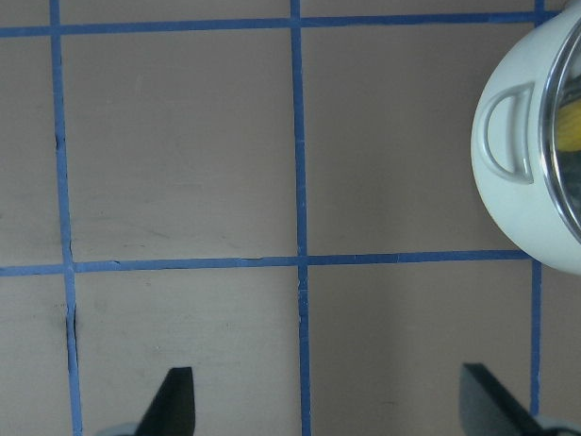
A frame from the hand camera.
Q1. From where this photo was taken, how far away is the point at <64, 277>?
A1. roughly 449mm

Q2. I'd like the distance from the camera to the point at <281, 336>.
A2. roughly 452mm

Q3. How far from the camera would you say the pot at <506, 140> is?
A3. roughly 336mm

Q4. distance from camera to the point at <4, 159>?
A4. roughly 441mm

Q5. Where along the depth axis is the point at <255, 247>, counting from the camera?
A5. roughly 446mm

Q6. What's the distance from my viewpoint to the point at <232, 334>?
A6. roughly 452mm

